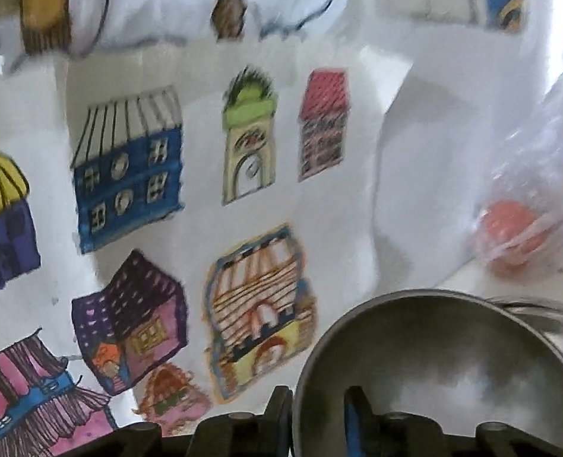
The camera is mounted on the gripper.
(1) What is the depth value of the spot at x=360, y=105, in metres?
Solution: 0.263
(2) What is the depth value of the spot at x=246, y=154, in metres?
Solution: 0.225
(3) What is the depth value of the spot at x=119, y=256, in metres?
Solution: 0.194
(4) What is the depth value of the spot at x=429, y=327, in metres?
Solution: 0.176
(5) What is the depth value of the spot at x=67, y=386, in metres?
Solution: 0.191
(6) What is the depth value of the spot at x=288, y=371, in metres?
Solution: 0.290
